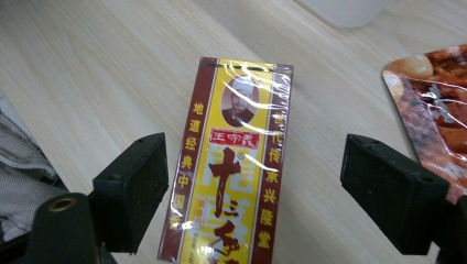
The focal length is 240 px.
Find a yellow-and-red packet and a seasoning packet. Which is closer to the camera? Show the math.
Yellow-and-red packet: at (219, 227), depth ≈ 12.4 cm
Seasoning packet: at (425, 77), depth ≈ 15.4 cm
Depths: 12.4 < 15.4
Closer to the camera: yellow-and-red packet
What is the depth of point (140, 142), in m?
0.087
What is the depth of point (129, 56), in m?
0.185
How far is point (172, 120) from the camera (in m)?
0.168
